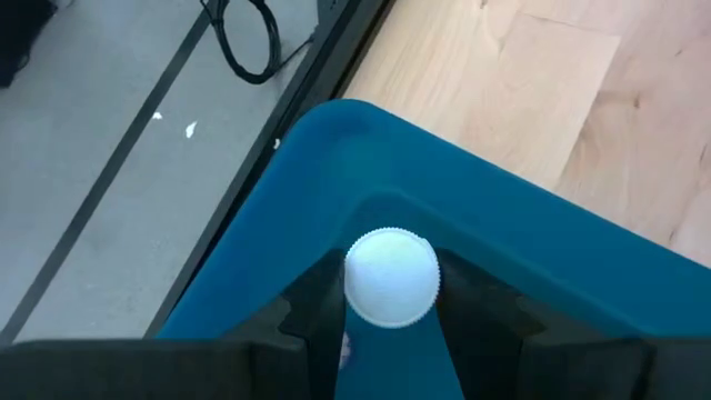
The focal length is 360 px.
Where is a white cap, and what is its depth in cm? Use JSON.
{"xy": [391, 257], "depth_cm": 9.4}
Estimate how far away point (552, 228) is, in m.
0.114
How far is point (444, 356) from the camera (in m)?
0.147
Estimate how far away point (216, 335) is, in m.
0.116
